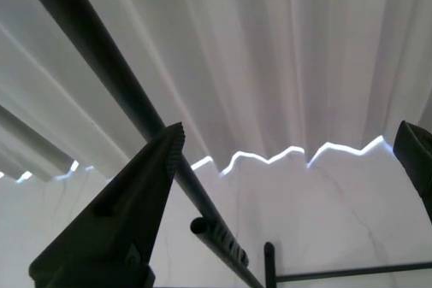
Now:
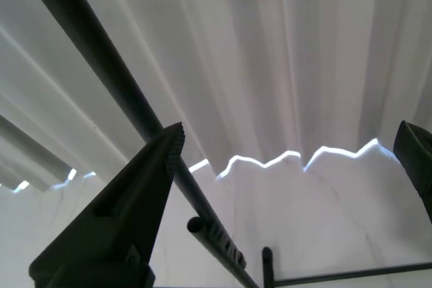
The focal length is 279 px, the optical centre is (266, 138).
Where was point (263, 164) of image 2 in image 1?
[267, 160]
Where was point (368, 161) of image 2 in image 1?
[373, 159]
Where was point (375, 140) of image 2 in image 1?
[381, 138]
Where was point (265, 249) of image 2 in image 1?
[267, 244]
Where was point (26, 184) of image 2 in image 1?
[29, 174]
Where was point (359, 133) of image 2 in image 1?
[365, 130]
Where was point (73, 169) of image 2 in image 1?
[76, 161]
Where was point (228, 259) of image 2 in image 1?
[232, 258]
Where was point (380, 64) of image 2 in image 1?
[389, 60]
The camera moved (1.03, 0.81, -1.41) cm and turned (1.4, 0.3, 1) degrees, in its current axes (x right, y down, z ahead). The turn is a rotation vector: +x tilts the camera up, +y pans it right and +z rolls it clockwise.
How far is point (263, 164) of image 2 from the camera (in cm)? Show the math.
Same point in image 1: (267, 160)
Lens distortion: small
Corrected for the turn = (267, 160) rotated by (-1.4, -0.3, -1) degrees = (266, 167)
Parallax in x = 266 − 263 = 3 px, too small to triangulate
Depth by eye ≈ 127.1 cm
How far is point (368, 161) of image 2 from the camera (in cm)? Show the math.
Same point in image 1: (373, 159)
Lens distortion: small
Corrected for the turn = (373, 159) rotated by (-1.4, -0.3, -1) degrees = (372, 164)
Parallax in x = 372 − 368 = 4 px, too small to triangulate
Depth by eye ≈ 121.6 cm
